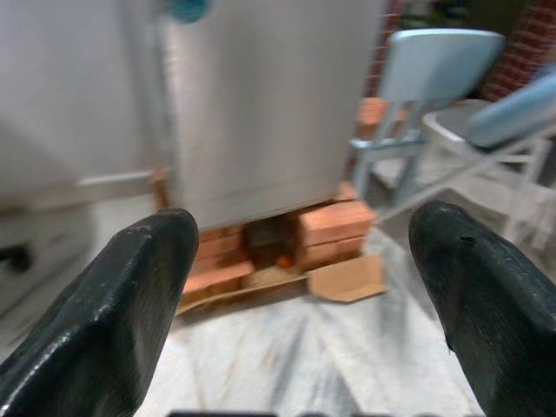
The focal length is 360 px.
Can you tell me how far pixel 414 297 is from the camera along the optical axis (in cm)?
104.1

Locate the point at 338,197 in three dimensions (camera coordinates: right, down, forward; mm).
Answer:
(174, -28, 1046)

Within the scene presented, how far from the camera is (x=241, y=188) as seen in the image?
855mm

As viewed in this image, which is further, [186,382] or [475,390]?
[186,382]

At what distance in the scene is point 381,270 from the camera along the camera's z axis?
3.418 feet

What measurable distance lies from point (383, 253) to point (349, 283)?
22.8 cm

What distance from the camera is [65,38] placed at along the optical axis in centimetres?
92.4

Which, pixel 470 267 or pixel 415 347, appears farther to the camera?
pixel 415 347

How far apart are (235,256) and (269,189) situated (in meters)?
0.244

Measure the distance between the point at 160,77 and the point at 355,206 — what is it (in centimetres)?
62.3

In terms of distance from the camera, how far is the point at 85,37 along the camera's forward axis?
0.940 meters

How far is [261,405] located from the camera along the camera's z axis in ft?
2.593

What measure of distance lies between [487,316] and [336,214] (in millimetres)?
937

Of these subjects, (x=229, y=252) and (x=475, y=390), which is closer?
(x=475, y=390)

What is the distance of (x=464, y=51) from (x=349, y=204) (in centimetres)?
52.0

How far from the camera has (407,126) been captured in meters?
1.101

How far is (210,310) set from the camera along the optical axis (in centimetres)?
95.0

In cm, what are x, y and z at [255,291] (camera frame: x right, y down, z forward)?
(-6.3, 22.9, 96.6)

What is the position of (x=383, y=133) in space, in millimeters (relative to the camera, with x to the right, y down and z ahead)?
(318, -225, 1084)

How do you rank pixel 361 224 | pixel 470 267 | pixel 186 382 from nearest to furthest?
pixel 470 267, pixel 186 382, pixel 361 224

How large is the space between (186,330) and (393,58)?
2.832 feet

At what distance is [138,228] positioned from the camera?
0.078 metres

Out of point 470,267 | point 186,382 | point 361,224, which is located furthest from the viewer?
point 361,224
